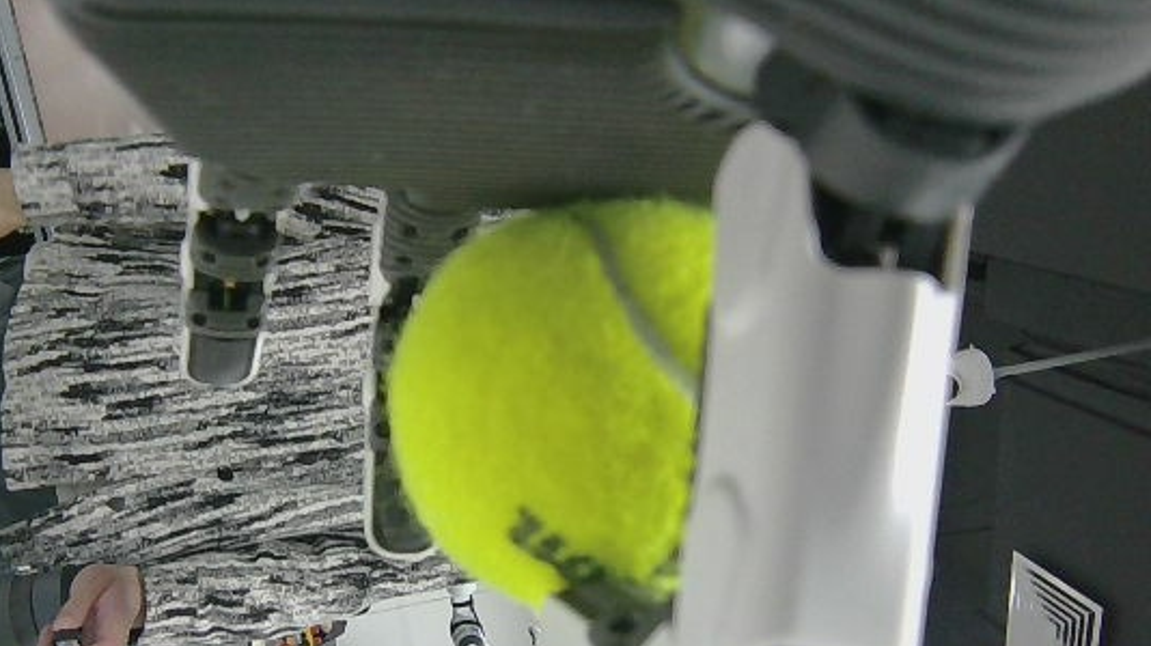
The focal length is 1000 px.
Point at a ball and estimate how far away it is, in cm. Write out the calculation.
Position in the image: (557, 399)
Opposite edges: (523, 601), (562, 208)
Size in pixels = sqrt((562 - 523)**2 + (601 - 208)**2) = 395 px
True size ~ 4.1 cm
Depth = focal length * true size / size in pixels = 1000 * 4.1 / 395 = 10.4 cm
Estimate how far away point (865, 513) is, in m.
0.068
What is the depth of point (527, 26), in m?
0.078
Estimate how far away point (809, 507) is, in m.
0.068
